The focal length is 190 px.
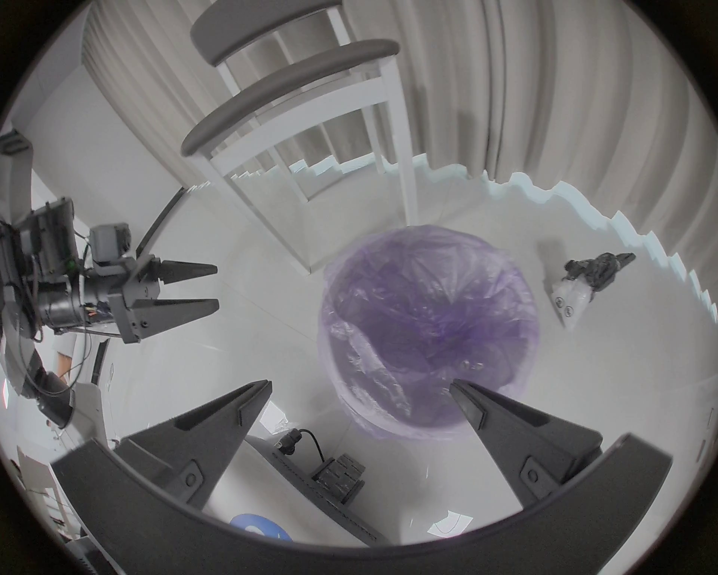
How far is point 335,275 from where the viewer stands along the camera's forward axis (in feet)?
0.751

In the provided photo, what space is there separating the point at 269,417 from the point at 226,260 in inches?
26.92

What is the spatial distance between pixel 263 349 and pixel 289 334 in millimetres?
97

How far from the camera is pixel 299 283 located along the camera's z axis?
57.5 cm

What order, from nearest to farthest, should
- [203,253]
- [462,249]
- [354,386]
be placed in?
[354,386] → [462,249] → [203,253]

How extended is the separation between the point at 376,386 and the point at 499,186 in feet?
2.395

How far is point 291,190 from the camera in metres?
0.857

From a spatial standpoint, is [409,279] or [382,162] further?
[382,162]

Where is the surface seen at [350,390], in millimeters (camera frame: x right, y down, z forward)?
(-8, 98, 172)

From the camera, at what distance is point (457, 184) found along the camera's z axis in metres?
0.578

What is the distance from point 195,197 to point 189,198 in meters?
0.274

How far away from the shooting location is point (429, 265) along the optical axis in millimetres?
226

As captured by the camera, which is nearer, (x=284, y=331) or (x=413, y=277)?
(x=413, y=277)

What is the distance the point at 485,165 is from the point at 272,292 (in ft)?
2.660

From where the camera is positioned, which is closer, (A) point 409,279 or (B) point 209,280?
(A) point 409,279

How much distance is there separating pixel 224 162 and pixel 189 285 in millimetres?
872

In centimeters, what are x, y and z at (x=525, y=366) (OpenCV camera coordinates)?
(15.3, 7.2, 13.5)

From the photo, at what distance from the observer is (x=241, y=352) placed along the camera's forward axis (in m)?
0.526

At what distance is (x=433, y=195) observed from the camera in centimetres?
58.1

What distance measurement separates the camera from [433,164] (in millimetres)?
590

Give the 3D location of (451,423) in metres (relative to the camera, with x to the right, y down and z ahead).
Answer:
(0.078, 0.114, 0.133)

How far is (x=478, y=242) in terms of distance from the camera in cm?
19.7

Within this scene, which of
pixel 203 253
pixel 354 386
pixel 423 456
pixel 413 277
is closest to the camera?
pixel 354 386
